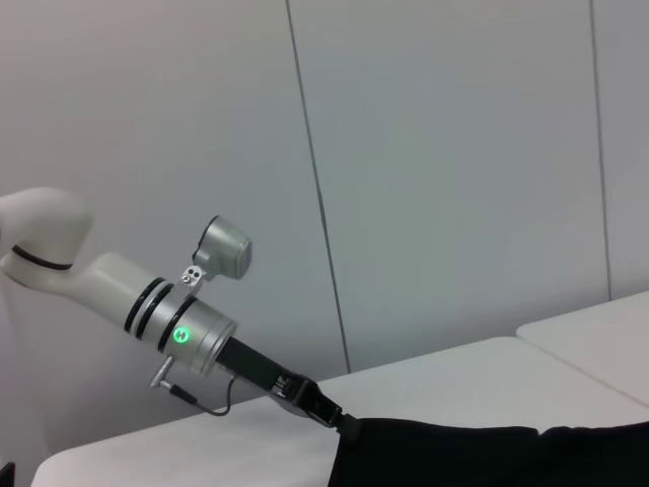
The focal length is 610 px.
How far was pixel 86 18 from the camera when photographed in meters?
0.706

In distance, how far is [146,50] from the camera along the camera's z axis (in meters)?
0.725

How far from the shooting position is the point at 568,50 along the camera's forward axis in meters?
0.813

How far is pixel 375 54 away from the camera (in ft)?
2.529

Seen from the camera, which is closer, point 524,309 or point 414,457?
point 414,457

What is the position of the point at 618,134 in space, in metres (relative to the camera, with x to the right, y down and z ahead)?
(0.395, -0.153, 0.853)

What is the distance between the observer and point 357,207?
0.812 metres

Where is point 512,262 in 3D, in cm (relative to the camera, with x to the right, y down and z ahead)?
(25.7, 2.4, 87.1)

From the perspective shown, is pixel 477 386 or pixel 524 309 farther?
pixel 524 309

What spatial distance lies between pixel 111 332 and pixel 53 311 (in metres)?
0.073

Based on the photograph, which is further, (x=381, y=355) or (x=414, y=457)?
(x=381, y=355)

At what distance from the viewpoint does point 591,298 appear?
907 mm

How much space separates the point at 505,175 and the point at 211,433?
1.652ft

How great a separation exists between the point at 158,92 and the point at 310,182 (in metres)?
0.213

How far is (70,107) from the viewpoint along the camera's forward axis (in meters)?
0.725

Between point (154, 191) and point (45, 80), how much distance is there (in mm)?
172

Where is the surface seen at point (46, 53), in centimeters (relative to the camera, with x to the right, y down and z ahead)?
(-32.4, -21.9, 70.8)

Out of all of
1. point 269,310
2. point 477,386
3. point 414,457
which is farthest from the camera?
point 269,310

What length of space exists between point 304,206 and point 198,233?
141mm

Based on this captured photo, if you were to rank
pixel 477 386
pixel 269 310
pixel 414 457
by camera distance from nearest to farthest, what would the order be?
1. pixel 414 457
2. pixel 477 386
3. pixel 269 310

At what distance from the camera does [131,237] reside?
0.772 metres

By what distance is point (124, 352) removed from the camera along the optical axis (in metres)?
0.803

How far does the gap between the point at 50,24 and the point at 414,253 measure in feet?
1.716
